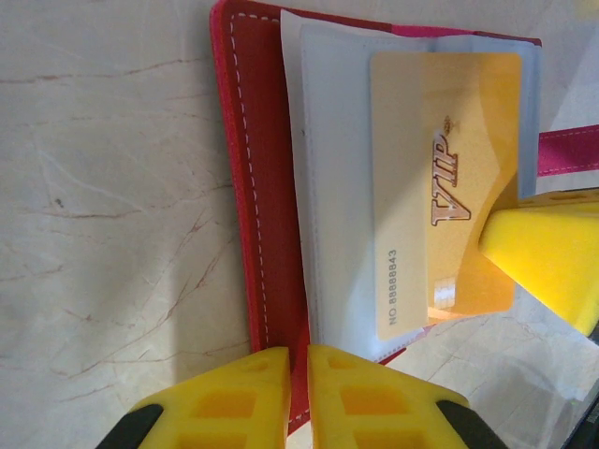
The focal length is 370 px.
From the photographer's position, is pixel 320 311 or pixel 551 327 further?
pixel 551 327

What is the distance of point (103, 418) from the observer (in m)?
0.070

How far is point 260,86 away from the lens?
3.13 inches

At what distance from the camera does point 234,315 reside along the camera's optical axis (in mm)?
86

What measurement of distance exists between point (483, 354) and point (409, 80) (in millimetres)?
146

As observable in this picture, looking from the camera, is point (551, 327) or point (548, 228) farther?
point (551, 327)

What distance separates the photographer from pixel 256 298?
0.285ft

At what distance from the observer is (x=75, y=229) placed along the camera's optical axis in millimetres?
63

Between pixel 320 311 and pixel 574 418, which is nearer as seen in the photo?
pixel 320 311

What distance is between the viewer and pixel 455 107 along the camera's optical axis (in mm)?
110

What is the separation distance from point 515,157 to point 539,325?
162 millimetres

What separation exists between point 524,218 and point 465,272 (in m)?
0.026

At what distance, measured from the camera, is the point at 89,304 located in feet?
0.217

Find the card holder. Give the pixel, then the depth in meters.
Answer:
[248,187], 0.081 meters

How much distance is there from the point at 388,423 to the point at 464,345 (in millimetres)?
129

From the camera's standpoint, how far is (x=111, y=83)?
63mm

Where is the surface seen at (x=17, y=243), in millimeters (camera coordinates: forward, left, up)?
(58, 44, -3)

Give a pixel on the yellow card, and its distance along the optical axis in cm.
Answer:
(440,150), 11.1 cm

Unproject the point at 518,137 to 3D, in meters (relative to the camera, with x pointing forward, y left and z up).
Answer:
(0.121, -0.075, 0.029)
